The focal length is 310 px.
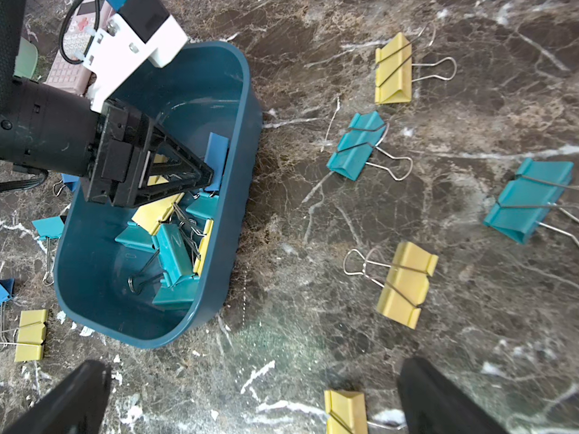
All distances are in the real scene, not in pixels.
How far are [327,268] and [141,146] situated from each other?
169 millimetres

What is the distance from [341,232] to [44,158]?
8.77 inches

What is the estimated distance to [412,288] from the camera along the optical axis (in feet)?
0.744

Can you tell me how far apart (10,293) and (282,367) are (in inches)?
14.45

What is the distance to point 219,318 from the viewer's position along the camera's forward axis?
0.894 feet

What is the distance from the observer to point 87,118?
19.0 centimetres

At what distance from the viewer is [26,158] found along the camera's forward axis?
17.5 cm

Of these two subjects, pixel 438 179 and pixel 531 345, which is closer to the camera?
pixel 531 345

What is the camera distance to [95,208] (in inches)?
11.04

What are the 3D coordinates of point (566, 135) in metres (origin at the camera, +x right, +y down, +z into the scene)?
(0.187, -0.053, 0.235)

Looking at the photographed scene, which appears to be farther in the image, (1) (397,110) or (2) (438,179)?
(1) (397,110)

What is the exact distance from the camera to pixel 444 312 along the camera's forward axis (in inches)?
9.09

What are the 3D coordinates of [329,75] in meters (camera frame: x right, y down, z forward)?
(0.037, -0.127, 0.296)

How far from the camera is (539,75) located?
9.75 inches

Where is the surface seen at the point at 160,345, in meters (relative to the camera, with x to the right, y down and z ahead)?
(-0.092, 0.085, 0.209)

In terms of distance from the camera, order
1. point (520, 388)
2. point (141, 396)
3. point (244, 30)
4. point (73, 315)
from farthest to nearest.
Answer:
point (244, 30) > point (141, 396) > point (73, 315) > point (520, 388)

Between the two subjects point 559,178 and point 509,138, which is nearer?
point 559,178

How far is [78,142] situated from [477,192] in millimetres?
283

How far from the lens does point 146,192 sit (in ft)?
0.723

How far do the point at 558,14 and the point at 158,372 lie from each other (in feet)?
1.401

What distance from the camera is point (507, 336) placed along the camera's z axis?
0.720ft

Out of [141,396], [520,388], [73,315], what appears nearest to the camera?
[520,388]

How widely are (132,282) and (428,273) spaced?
0.879ft
